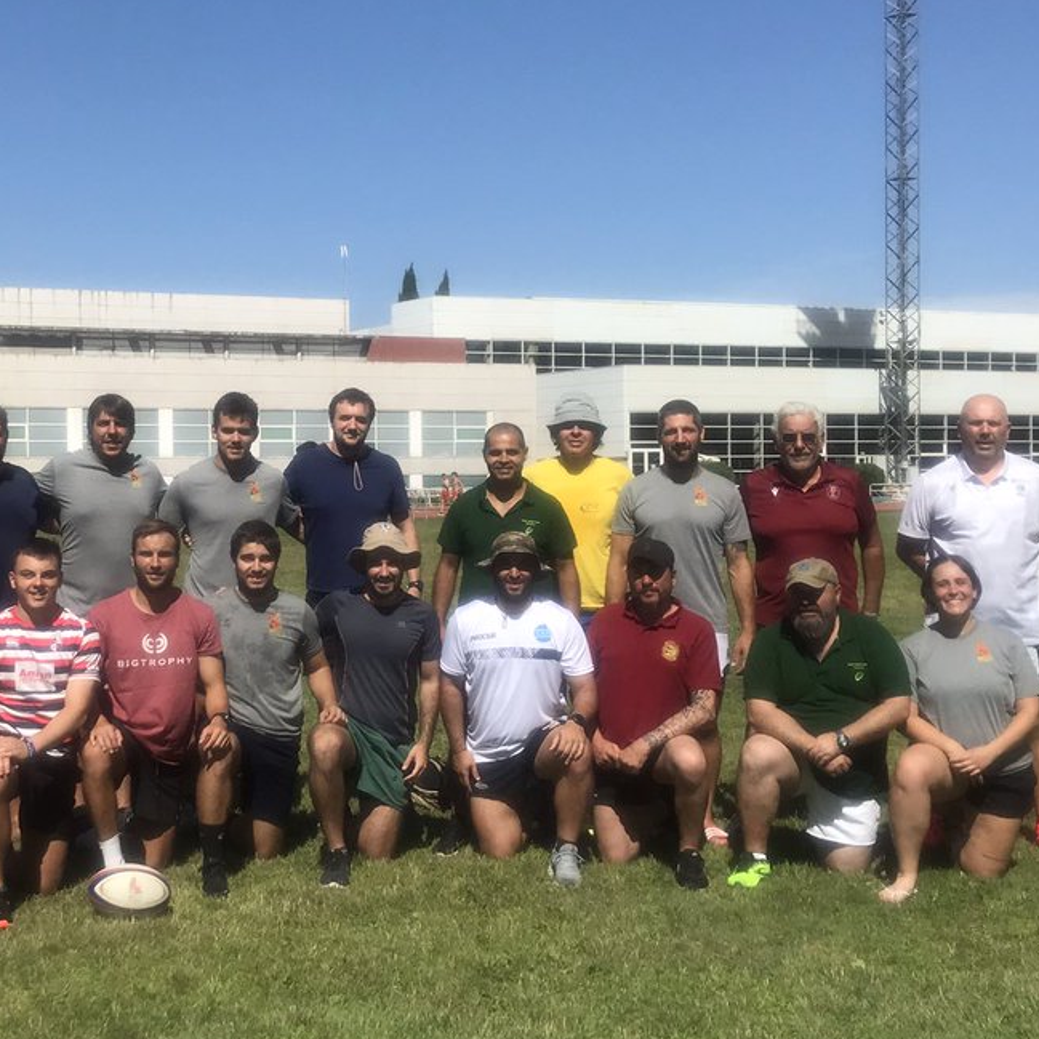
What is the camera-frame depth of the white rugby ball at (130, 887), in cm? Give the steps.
Opposite edges: (87, 890), (171, 890)
Actual span parallel to the image plane ≈ 35.0 cm
Apparent span = 171 - 87 = 84 px
Focal length ≈ 1550 px
Depth = focal length · actual span / apparent span = 1550 · 35.0 / 84 = 645.8 cm
